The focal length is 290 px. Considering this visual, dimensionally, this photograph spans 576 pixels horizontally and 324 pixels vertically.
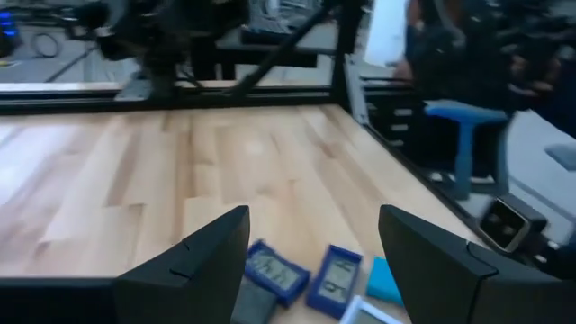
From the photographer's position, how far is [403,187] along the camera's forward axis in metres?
0.398

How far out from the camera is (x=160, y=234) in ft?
0.982

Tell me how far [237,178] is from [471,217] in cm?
29.5

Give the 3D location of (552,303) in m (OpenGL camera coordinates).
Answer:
(0.040, -0.021, -0.045)

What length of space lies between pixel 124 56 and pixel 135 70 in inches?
10.98

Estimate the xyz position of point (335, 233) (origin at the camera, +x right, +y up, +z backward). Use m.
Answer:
(0.048, -0.075, -0.317)

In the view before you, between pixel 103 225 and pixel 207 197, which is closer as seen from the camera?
pixel 103 225

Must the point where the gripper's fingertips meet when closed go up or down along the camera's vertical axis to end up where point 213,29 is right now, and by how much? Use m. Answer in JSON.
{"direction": "up", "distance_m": 0.172}

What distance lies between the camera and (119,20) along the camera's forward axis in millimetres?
314

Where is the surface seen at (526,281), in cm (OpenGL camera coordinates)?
(4.5, -2.2, -5.5)

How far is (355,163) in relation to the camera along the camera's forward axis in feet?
1.453

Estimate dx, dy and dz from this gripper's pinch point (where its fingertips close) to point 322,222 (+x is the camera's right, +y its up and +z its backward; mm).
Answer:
(26, -46, -220)

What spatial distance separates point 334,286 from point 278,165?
21.2 centimetres

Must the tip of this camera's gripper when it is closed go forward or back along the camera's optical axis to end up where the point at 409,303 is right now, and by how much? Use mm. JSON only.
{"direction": "back", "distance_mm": 23}

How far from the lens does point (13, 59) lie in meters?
3.201

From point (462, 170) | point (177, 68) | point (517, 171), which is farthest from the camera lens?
point (517, 171)

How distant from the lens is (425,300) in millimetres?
78

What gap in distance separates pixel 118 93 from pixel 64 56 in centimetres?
388.2

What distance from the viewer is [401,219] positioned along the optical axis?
0.297 feet

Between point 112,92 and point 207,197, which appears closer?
point 207,197

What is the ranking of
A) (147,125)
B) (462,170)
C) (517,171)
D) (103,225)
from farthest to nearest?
(517,171), (462,170), (147,125), (103,225)

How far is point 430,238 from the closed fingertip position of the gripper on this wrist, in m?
0.043

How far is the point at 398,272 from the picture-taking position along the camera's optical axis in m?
0.092

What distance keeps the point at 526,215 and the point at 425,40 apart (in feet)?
1.759

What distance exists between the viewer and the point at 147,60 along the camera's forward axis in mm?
514

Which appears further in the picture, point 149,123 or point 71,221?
point 149,123

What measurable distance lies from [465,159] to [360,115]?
2.149 ft
